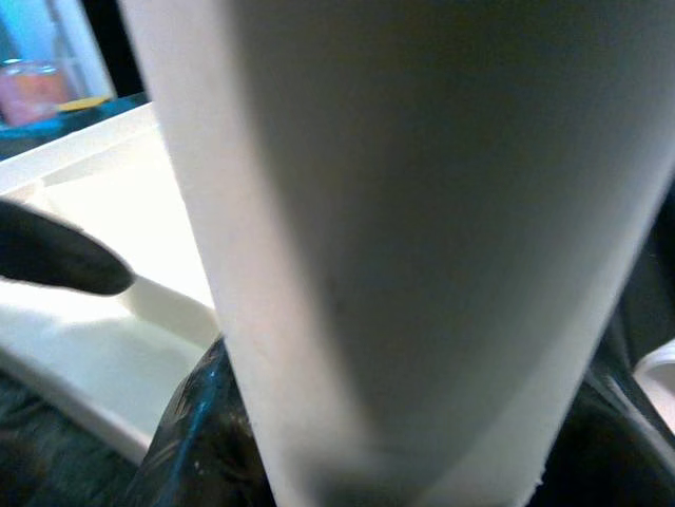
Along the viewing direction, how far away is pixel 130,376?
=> About 15.5 cm
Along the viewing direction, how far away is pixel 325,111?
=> About 4.2 cm
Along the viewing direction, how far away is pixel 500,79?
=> About 4.0 cm
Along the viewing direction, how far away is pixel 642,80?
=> About 4.3 cm
